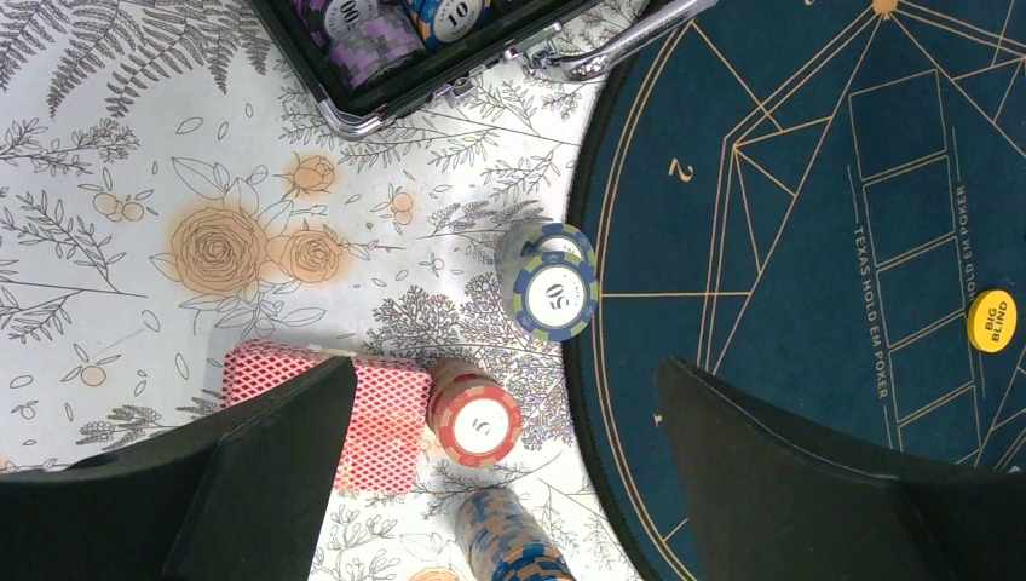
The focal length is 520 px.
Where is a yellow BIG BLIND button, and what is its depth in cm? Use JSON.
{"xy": [992, 311], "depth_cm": 41.4}
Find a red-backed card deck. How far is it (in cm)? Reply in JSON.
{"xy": [265, 363], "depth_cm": 23.4}
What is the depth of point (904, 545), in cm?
5.7
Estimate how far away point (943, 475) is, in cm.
6.3
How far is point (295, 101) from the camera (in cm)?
24.7
